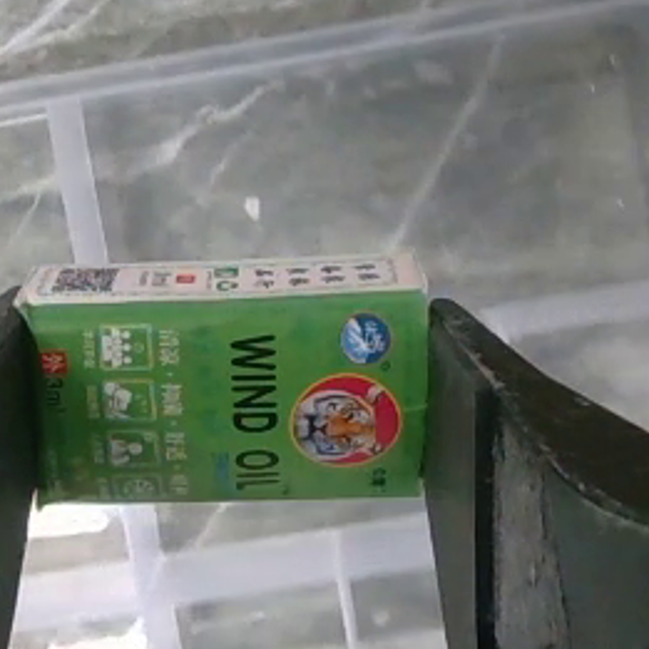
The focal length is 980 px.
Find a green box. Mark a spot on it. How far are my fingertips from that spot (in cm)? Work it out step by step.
Where the fingertips would meet: pixel (254, 307), depth ~ 14.9 cm
Green box: pixel (197, 379), depth ~ 13.1 cm
Ahead = object depth - fingertip depth = 13.1 - 14.9 = -1.8 cm
Right of the fingertips ~ -0.7 cm
Down from the fingertips ~ 0.7 cm
Distance = sqrt(ahead**2 + right**2 + down**2) = sqrt((-1.8)**2 + (-0.7)**2 + 0.7**2) = 2.1 cm
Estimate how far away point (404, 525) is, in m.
0.243
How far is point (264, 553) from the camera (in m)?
0.244
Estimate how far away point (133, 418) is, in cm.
13.2
